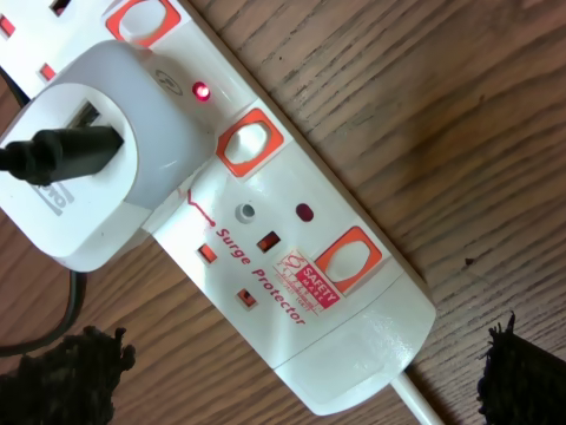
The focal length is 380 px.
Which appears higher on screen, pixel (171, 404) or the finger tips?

The finger tips

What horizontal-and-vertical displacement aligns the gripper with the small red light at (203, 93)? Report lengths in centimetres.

Left by 3.5 cm, up by 5.3 cm

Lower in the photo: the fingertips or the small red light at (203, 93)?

The fingertips

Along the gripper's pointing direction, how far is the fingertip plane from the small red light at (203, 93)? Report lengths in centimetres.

6.4 cm

